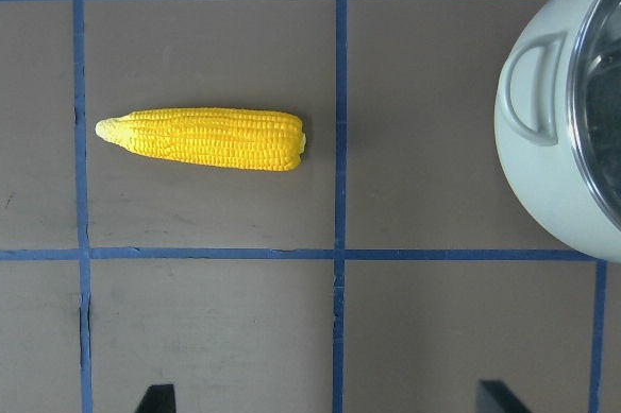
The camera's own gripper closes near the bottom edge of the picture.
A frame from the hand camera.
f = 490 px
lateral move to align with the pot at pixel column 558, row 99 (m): right: 0.173
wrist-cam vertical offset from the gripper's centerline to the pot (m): up: 0.119
